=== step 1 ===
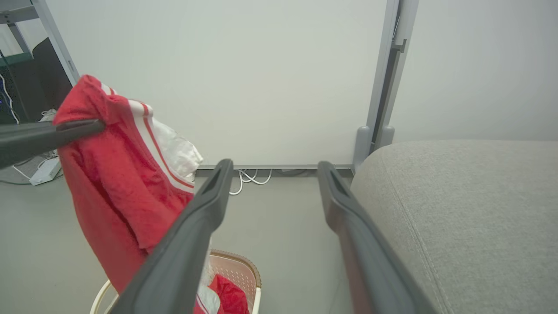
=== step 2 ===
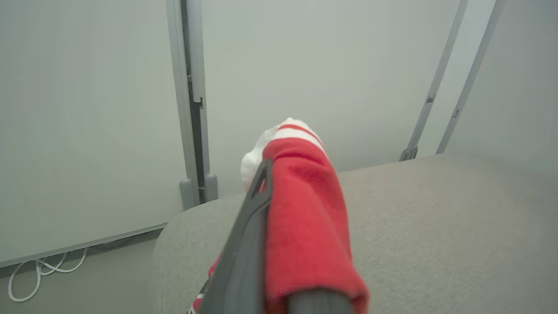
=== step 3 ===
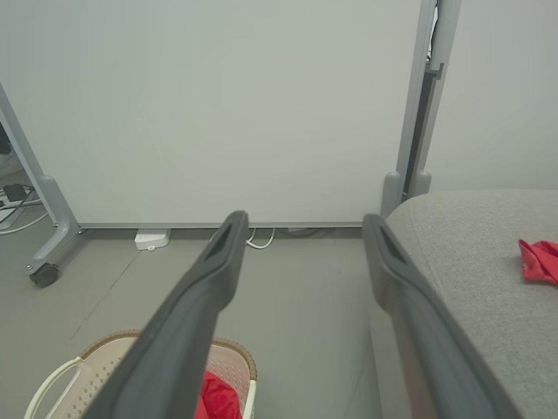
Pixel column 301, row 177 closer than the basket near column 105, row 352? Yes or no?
No

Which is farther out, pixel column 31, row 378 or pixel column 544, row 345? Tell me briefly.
I'd go with pixel column 31, row 378.

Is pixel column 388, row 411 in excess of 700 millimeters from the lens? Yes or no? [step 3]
No

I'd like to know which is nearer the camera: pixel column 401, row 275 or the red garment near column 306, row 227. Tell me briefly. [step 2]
Looks like the red garment near column 306, row 227.

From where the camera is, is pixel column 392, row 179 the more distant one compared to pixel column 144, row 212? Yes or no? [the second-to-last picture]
No

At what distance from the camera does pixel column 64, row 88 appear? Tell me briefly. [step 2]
Pixel column 64, row 88 sits about 465 millimeters away.

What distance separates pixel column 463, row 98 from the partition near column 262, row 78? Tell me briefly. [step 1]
approx 626 millimeters

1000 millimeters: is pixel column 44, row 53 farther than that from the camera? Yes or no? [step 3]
No

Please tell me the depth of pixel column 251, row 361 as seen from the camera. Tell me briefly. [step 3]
Around 446 millimeters.

